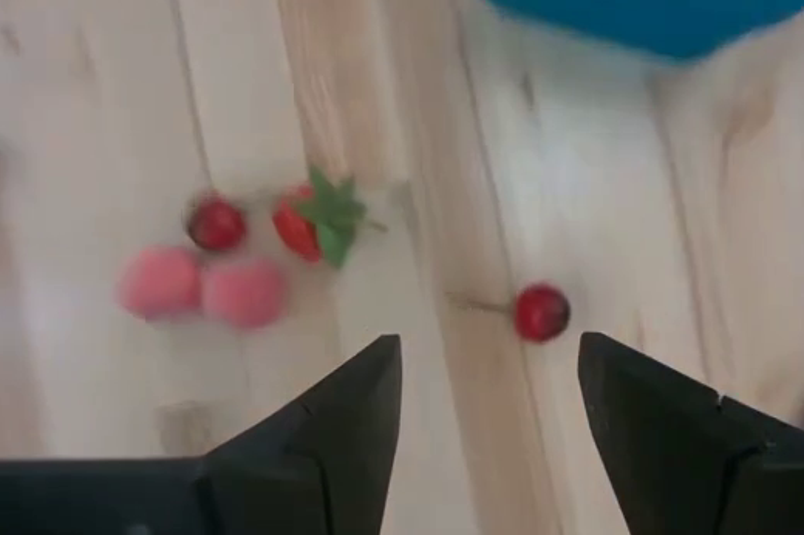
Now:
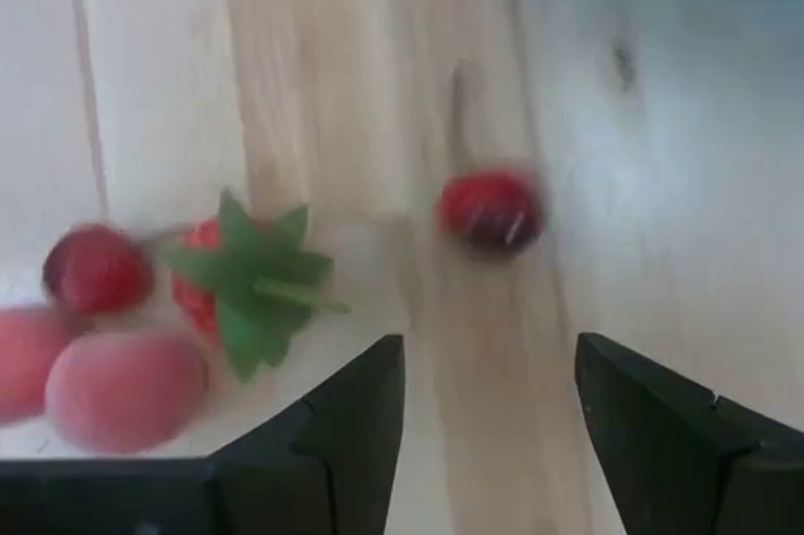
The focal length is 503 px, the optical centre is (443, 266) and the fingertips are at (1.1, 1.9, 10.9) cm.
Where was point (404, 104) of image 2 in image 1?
[401, 109]
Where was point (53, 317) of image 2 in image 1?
[195, 252]
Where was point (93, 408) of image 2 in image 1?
[235, 303]
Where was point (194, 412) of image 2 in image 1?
[285, 307]
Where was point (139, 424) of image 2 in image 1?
[262, 311]
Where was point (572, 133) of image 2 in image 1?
[502, 131]
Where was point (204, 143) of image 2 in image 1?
[275, 131]
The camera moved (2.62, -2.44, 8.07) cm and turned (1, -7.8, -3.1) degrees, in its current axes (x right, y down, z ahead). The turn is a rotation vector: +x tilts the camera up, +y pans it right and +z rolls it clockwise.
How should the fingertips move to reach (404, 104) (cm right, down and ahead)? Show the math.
Match in image 1: (401, 109)
Lens distortion: small
Corrected for the turn = (401, 109) rotated by (-1, 7.8, 3.1) degrees = (478, 119)
Shift in x = 478 - 404 = 74 px
Pixels from centre = 478 - 443 = 35 px
Depth = (focal length * move right - pixels from centre * move ahead) / shift = (503 * 2.62 - 35 * 8.07) / 74 = (1317.86 - 282.45) / 74 = 1035.41 / 74 = 14.0 cm
Right of the camera = (x - centre x) * depth / focal length = (404 - 443) * 14.0 / 503 = -1.1 cm
Down from the camera = (y - centre y) * depth / focal length = (104 - 266) * 14.0 / 503 = -4.5 cm
Offset = (right, down, depth) - fingertips = (-1.1, -4.5, 14.0) - (1.1, 1.9, 10.9) = (-2.2, -6.4, 3.1) cm
Between the fingers? no
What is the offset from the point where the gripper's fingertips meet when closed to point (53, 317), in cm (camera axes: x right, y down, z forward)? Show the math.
Match in image 1: (195, 252)
Lens distortion: small
Corrected for the turn = (195, 252) rotated by (-1, 7.8, 3.1) degrees = (276, 250)
Shift in x = 276 - 53 = 223 px
Pixels from centre = 276 - 443 = -167 px
Depth = (focal length * move right - pixels from centre * move ahead) / shift = (503 * 2.62 - (-167) * 8.07) / 223 = (1317.86 - (-1347.69)) / 223 = 2665.55 / 223 = 12.0 cm
Right of the camera = (x - centre x) * depth / focal length = (53 - 443) * 12.0 / 503 = -9.3 cm
Down from the camera = (y - centre y) * depth / focal length = (317 - 266) * 12.0 / 503 = 1.2 cm
Offset = (right, down, depth) - fingertips = (-9.3, 1.2, 12.0) - (1.1, 1.9, 10.9) = (-10.4, -0.7, 1.1) cm
Between the fingers? no
